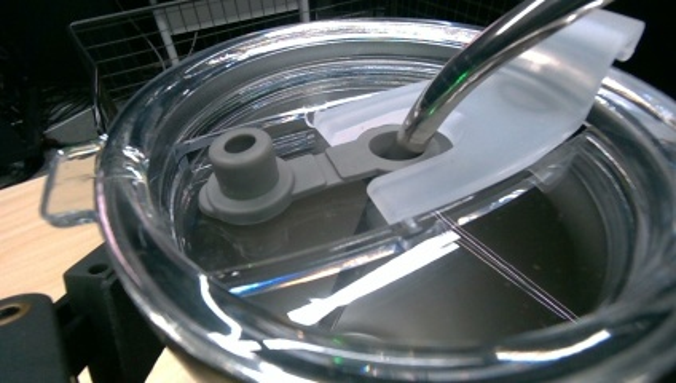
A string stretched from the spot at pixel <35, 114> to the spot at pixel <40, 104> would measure 0.30 meters.
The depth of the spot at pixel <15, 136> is 1.33 meters.
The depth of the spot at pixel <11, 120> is 1.38 meters.
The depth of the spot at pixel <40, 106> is 1.78 meters.
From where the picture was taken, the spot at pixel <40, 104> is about 1.79 meters away.
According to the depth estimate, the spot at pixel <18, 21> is 1.55 meters from the camera.
